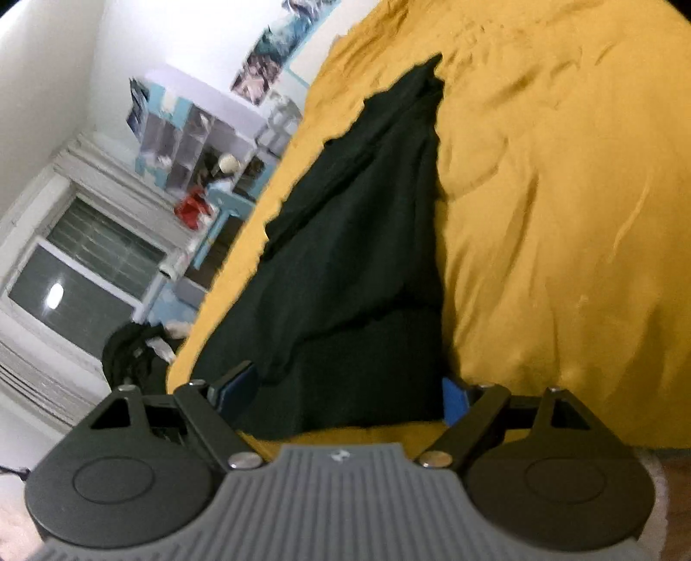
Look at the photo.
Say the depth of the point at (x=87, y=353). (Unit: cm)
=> approx. 225.6 cm
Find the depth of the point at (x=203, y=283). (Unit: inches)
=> approx. 103.1 in
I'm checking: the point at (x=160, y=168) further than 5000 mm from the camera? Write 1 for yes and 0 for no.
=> 0
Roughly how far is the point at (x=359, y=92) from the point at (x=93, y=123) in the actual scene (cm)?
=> approx. 324.4 cm
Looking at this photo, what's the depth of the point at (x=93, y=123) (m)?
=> approx. 2.404 m
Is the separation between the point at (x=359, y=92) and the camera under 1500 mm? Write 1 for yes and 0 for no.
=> 1
